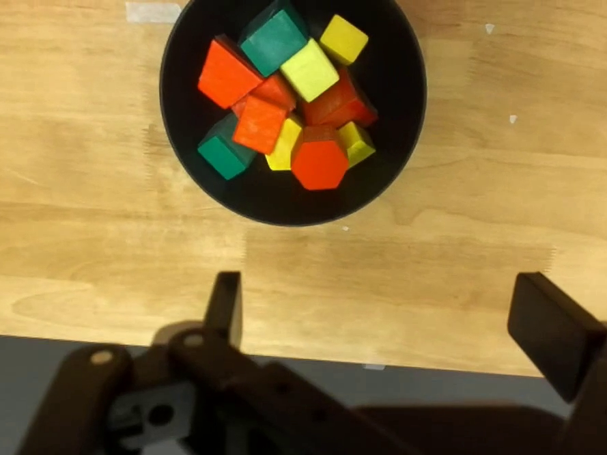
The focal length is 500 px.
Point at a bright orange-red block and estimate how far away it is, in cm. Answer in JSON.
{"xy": [321, 164], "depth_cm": 35.1}
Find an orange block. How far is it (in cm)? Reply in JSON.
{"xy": [230, 77], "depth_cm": 33.0}
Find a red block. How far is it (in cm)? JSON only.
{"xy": [342, 106], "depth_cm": 34.3}
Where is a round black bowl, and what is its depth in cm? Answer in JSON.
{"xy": [263, 195], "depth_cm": 37.7}
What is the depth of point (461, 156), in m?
0.400
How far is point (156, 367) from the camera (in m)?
0.112
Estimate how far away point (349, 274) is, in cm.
45.4
